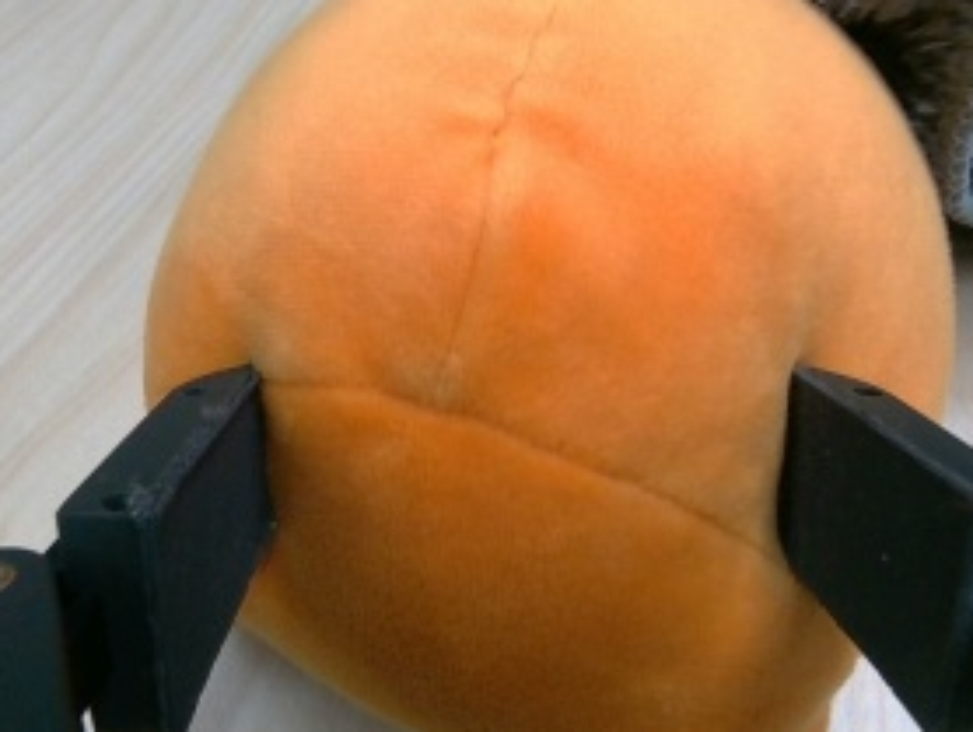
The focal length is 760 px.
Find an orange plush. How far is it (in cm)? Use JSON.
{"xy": [561, 204], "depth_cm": 8.1}
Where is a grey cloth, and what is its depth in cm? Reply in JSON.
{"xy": [939, 5], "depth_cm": 15.1}
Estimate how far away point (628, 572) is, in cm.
8.4
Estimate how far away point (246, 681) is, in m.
0.144
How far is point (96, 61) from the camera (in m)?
0.278
